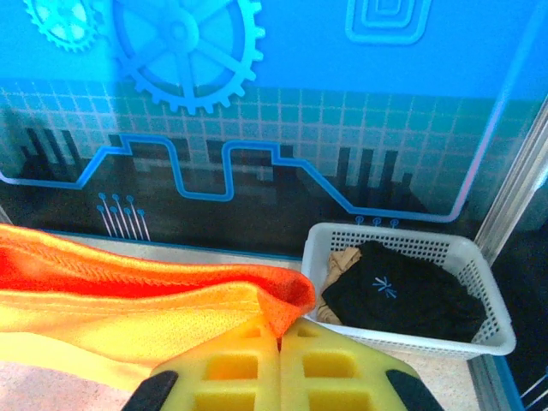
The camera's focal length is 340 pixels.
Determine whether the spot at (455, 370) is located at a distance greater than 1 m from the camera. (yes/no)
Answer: No.
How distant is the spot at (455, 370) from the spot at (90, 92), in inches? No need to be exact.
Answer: ~34 in.
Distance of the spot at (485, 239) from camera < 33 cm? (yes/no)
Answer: No.
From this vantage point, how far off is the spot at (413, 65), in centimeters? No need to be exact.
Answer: ~52 cm.
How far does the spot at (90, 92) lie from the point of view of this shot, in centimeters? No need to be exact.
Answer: ~64 cm.
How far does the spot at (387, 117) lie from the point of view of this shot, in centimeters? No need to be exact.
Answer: ~58 cm.
